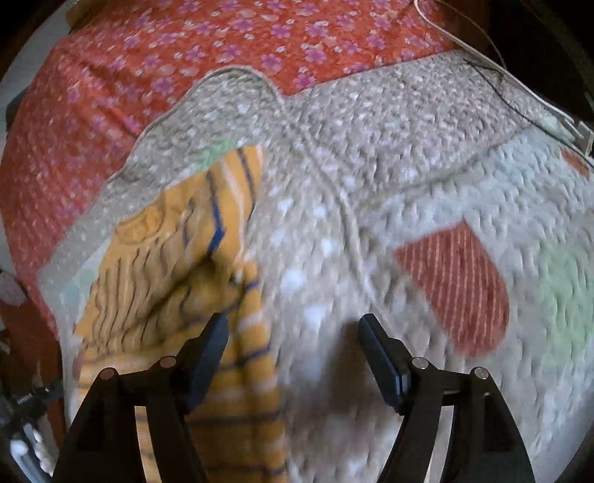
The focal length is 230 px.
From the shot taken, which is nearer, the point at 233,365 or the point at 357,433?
the point at 357,433

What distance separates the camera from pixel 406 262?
0.134 metres

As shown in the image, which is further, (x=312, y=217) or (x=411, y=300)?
(x=312, y=217)

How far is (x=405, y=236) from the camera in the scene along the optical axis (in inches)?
5.67

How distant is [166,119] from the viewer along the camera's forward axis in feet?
0.868

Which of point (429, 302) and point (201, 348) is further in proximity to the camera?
point (429, 302)

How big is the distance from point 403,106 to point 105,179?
494 millimetres

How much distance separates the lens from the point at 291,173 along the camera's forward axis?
0.202 m

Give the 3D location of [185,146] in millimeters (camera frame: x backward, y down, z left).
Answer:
(-294, -165, 166)

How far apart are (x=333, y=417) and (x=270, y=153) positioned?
252 millimetres

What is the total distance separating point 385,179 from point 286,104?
0.193 m

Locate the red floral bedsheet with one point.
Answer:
(156, 48)

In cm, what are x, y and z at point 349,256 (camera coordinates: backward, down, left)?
(-13.8, 0.2, -3.4)

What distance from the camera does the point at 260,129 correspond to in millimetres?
266

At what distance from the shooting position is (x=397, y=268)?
0.134m

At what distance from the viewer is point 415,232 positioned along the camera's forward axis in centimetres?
14.2

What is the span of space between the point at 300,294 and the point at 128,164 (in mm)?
364

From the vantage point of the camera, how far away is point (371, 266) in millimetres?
135
